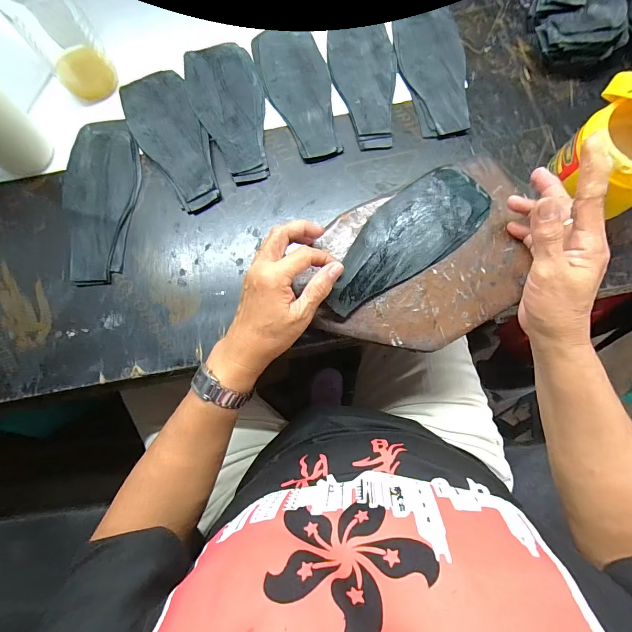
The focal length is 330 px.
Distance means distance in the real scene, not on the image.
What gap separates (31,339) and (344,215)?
0.365 meters

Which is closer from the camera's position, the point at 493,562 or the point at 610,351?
the point at 493,562

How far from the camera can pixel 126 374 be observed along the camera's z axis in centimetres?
35.0

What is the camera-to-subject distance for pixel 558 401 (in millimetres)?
290

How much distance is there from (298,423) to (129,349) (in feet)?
0.679

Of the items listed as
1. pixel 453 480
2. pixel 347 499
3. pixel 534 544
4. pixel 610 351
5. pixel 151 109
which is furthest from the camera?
pixel 610 351

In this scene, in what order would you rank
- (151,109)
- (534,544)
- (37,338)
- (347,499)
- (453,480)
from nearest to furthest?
(534,544) < (347,499) < (453,480) < (37,338) < (151,109)

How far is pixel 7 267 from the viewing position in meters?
0.372

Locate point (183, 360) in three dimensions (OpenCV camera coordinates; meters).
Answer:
(-0.141, 0.047, 0.353)

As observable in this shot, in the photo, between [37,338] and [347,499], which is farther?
[37,338]

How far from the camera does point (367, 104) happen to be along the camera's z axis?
406mm

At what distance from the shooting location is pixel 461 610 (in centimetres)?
15.5

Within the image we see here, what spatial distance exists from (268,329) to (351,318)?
0.092m

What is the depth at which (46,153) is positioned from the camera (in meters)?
0.391

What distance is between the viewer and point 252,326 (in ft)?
0.978

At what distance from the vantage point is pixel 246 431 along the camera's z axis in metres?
0.457

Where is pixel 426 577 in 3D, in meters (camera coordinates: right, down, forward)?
(0.056, 0.133, 0.170)

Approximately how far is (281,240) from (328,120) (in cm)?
19.9

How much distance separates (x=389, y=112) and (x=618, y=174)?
0.244 meters

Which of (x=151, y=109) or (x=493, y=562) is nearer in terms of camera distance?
(x=493, y=562)

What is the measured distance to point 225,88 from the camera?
1.345 ft

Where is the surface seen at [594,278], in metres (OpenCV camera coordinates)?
(0.219, -0.030, 0.262)

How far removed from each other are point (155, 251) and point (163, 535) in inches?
10.99
